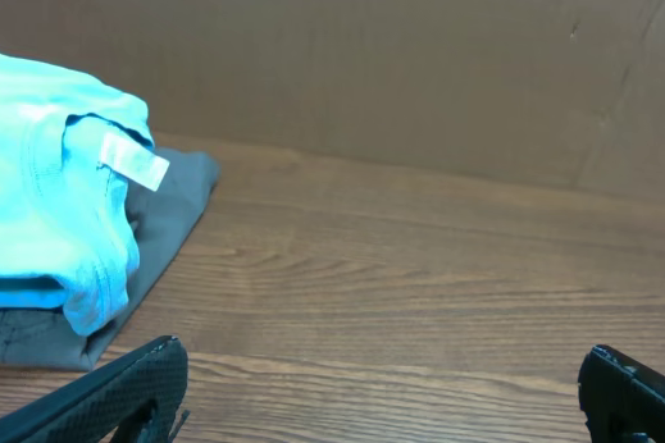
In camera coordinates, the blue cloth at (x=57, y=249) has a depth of 23 centimetres.
